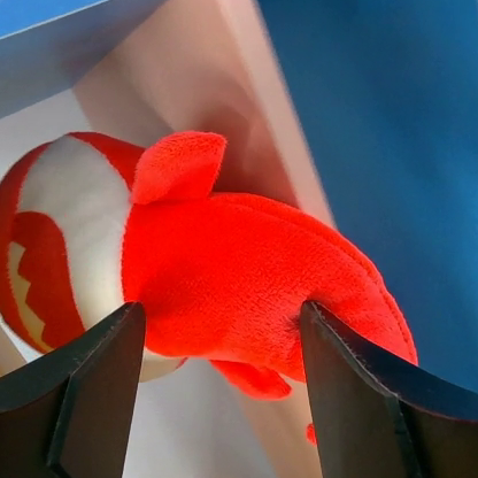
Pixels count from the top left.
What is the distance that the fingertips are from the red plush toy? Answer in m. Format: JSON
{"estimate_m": 0.051}
